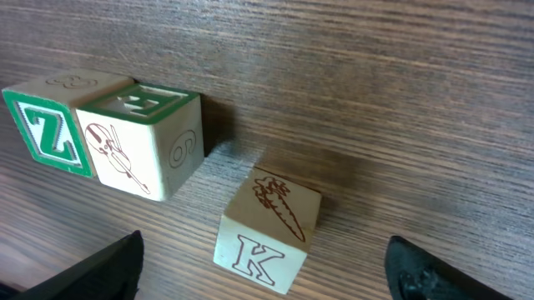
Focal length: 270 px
> What's the depth to the cream cube at pixel (269, 217) in centimetres? Digits only.
9.1
> Left/right offset of the cream cube at pixel (269, 217) with respect to the end effector in centimetres? Digits only. Positive means left.
-0.2
> To have my jaws aim straight at the cream cube at pixel (269, 217), which way in my camera view: up or down?
up
